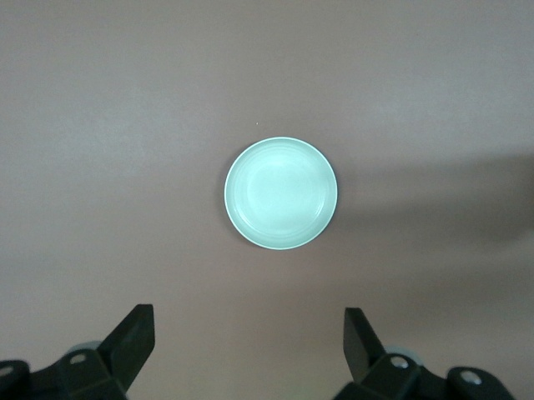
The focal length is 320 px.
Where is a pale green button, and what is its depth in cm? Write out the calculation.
Pixel: (280, 187)
Edges: (224, 193), (336, 193)
Span in the image = 336 - 224 = 112 px
True span ≈ 18.0 cm
Distance from the camera = focal length * true span / span in the image = 320 * 18.0 / 112 = 51.4 cm
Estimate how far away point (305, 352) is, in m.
0.578
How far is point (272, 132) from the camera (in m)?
0.522
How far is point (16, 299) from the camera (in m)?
0.566
